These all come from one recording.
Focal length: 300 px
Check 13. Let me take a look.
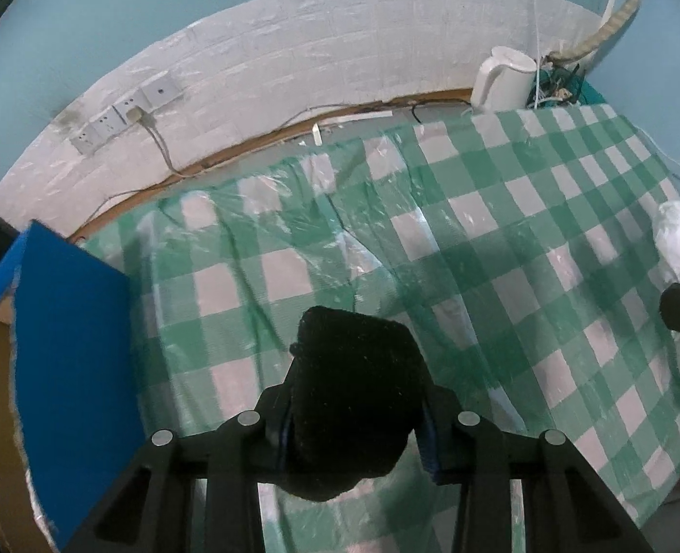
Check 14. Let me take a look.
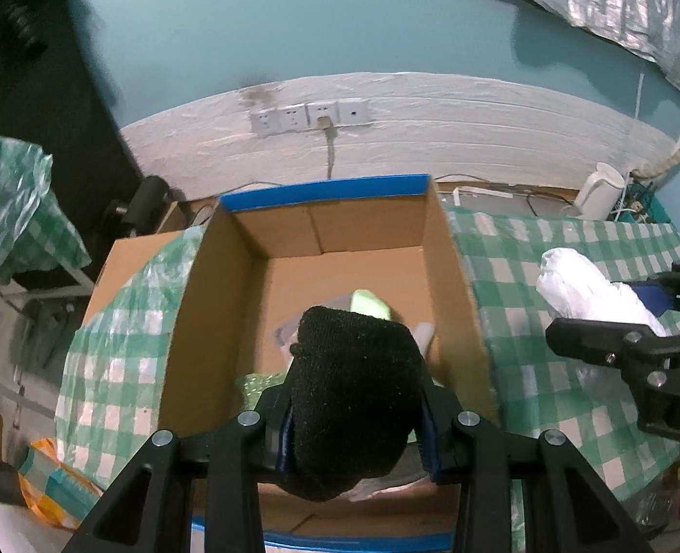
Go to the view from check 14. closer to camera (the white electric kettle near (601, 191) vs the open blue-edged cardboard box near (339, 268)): The open blue-edged cardboard box.
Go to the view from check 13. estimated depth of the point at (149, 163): 674 mm.
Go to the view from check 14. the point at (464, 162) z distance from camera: 849 mm.
